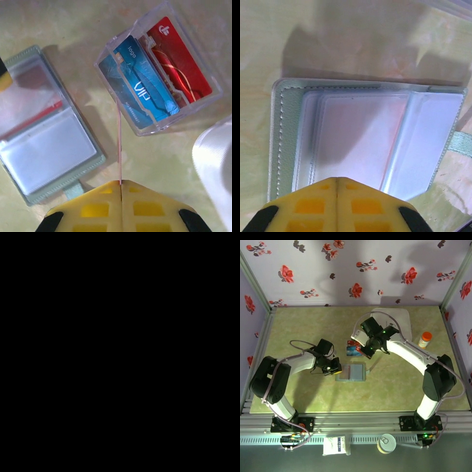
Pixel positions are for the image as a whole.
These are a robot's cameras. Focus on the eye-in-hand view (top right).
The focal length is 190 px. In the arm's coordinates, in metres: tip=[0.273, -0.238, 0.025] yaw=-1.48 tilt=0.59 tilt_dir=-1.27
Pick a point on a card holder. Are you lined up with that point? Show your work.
Card holder: pixel (284, 140)
Going straight down, the gripper lands at: (333, 170)
Offset right in the picture ≈ -0.023 m
Offset up in the picture ≈ 0.024 m
Picture right, in the arm's axes = (cos(yaw), sin(yaw)) = (cos(-1.48), sin(-1.48)) = (0.091, -0.996)
Picture up, in the arm's axes = (-sin(yaw), cos(yaw)) = (0.996, 0.091)
Move = offset right · picture right + offset up · picture up = -0.023 · (0.091, -0.996) + 0.024 · (0.996, 0.091) = (0.022, 0.025) m
Target = tip + move = (0.273, -0.238) + (0.022, 0.025) = (0.295, -0.213) m
Length of the move = √(0.022² + 0.025²) = 0.033 m
Lined up (within 0.02 m)? 0.033 ≥ 0.02, so no
